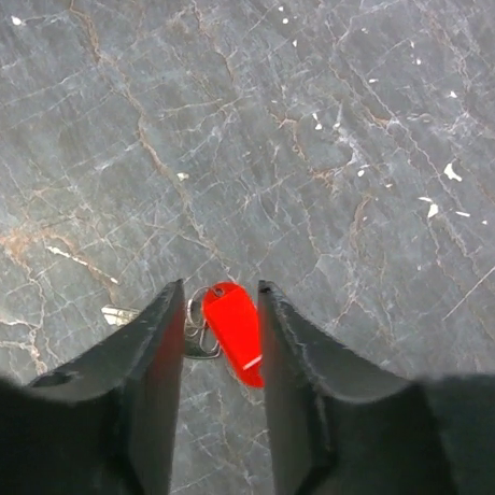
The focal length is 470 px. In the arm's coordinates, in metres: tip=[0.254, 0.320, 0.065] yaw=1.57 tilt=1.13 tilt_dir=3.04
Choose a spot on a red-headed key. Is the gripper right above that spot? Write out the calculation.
Red-headed key: at (229, 311)
Where the gripper would land: (196, 305)
Error right in the image ≈ 0.013 m
Error up in the image ≈ -0.003 m
Image right, in the arm's axes = (cos(yaw), sin(yaw)) = (cos(1.57), sin(1.57)) = (0.001, 1.000)
Image up, in the arm's axes = (-sin(yaw), cos(yaw)) = (-1.000, 0.001)
Move = error right × image right + error up × image up = 0.013 × (0.001, 1.000) + (-0.003) × (-1.000, 0.001) = (0.003, 0.013) m
Target = tip + move = (0.254, 0.320) + (0.003, 0.013) = (0.257, 0.333) m
Distance to move = √(0.003² + 0.013²) = 0.013 m
Lined up (within 0.02 m)? 0.013 < 0.02, so yes
